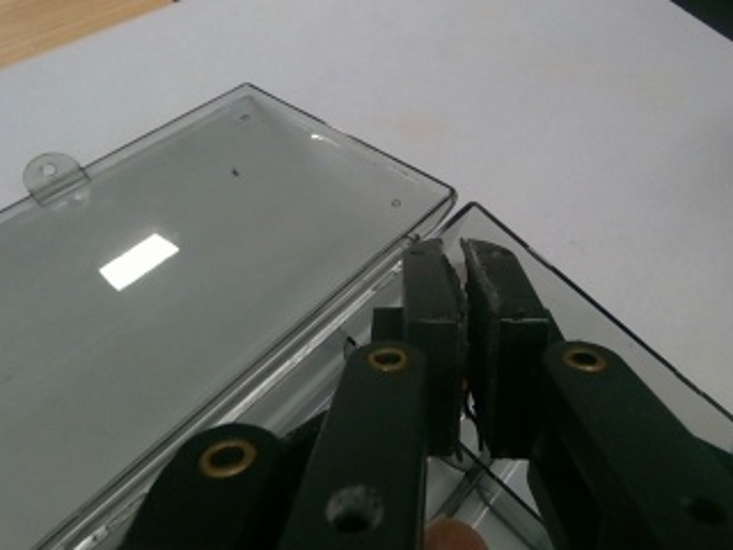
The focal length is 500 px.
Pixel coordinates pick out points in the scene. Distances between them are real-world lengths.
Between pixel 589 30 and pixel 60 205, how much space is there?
306 mm

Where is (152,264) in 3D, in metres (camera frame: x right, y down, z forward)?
(-0.080, -0.004, 0.192)

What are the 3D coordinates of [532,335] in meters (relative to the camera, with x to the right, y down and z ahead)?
(0.027, 0.010, 0.079)

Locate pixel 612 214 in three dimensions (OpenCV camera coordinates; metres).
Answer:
(0.122, -0.030, 0.236)

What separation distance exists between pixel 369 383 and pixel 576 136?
23.6cm

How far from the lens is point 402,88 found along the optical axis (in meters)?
0.255

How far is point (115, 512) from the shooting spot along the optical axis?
0.117 m

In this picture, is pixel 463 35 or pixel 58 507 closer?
pixel 58 507

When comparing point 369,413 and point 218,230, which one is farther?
point 218,230

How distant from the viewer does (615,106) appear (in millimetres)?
273

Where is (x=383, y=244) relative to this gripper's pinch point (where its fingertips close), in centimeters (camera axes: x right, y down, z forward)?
(-1.1, -1.9, 9.7)

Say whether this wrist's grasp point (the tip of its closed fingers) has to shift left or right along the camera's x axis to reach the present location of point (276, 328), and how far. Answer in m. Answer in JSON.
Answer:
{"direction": "left", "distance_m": 0.052}

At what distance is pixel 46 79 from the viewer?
8.91 inches

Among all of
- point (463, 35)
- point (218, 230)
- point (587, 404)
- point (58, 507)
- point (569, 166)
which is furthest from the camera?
point (463, 35)

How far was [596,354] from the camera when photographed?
7.3 centimetres

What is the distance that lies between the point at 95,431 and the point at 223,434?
0.123 m

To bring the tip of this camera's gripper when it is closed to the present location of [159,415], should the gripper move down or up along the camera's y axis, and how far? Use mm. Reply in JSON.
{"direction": "down", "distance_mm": 40}

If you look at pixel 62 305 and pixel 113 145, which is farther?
pixel 113 145

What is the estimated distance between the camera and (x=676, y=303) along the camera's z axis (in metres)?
0.216

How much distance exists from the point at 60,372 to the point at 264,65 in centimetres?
16.5

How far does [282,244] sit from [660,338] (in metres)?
0.167

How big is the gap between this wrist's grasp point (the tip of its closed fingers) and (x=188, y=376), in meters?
0.105

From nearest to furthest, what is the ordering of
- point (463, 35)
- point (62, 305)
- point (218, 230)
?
point (62, 305) < point (218, 230) < point (463, 35)

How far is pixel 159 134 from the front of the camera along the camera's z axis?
220 millimetres

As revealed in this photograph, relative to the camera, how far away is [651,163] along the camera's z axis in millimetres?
256

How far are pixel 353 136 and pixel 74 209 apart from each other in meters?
0.121

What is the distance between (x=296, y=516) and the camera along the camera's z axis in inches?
1.96
